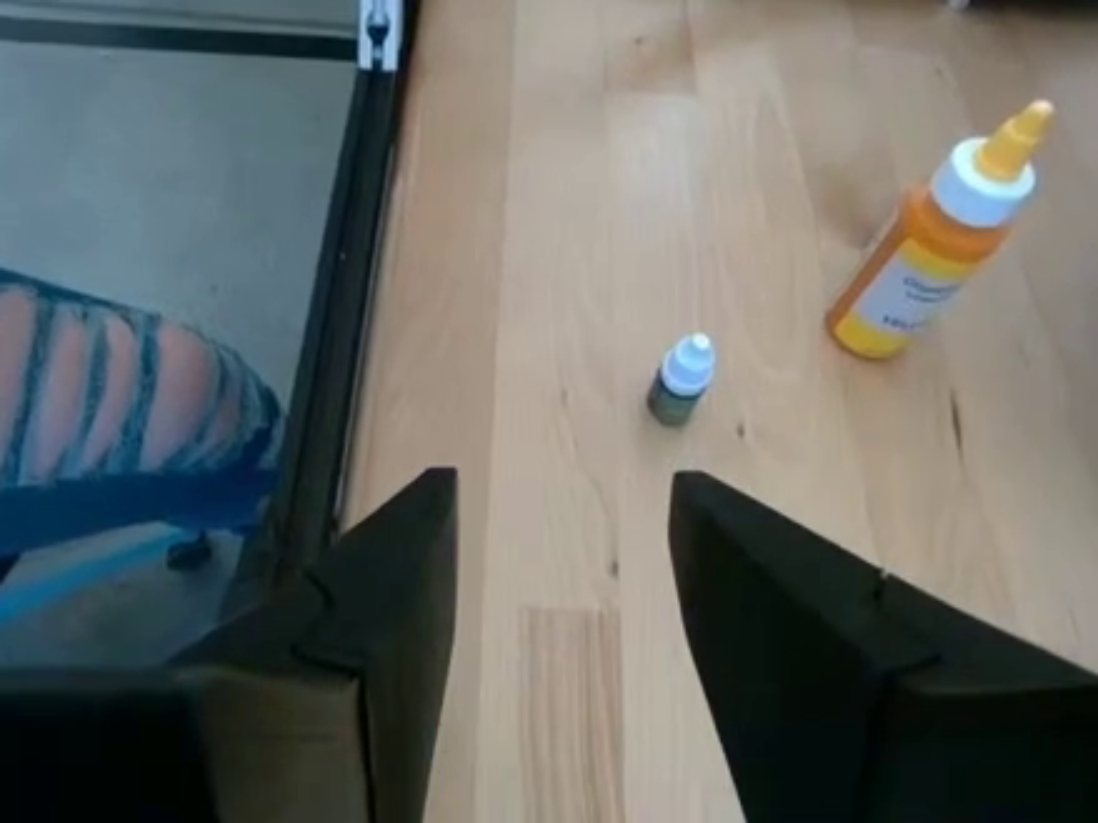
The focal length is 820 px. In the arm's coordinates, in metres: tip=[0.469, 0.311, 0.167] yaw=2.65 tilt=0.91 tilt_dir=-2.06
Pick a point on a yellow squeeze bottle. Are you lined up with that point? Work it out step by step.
Yellow squeeze bottle: pixel (939, 233)
Going straight down, the gripper lands at: (525, 716)
Gap right in the picture ≈ 0.139 m
Gap up in the picture ≈ 0.143 m
Picture right, in the arm's axes = (cos(yaw), sin(yaw)) = (cos(2.65), sin(2.65)) = (-0.882, 0.472)
Picture up, in the arm's axes = (-sin(yaw), cos(yaw)) = (-0.472, -0.882)
Move = gap right × picture right + gap up × picture up = 0.139 × (-0.882, 0.472) + 0.143 × (-0.472, -0.882) = (-0.190, -0.061) m
Goal = tip + move = (0.469, 0.311) + (-0.190, -0.061) = (0.279, 0.250) m
Distance to move = √((-0.190)² + (-0.061)²) = 0.200 m
Lined up (within 0.02 m)? 0.200 ≥ 0.02, so no
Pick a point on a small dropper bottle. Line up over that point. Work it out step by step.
Small dropper bottle: pixel (681, 378)
Going straight down, the gripper lands at: (525, 716)
Gap right in the picture ≈ 0.056 m
Gap up in the picture ≈ 0.108 m
Picture right, in the arm's axes = (cos(yaw), sin(yaw)) = (cos(2.65), sin(2.65)) = (-0.882, 0.472)
Picture up, in the arm's axes = (-sin(yaw), cos(yaw)) = (-0.472, -0.882)
Move = gap right × picture right + gap up × picture up = 0.056 × (-0.882, 0.472) + 0.108 × (-0.472, -0.882) = (-0.100, -0.069) m
Goal = tip + move = (0.469, 0.311) + (-0.100, -0.069) = (0.369, 0.242) m
Distance to move = √((-0.100)² + (-0.069)²) = 0.121 m
Lined up before moving (within 0.02 m)? 0.121 ≥ 0.02, so no
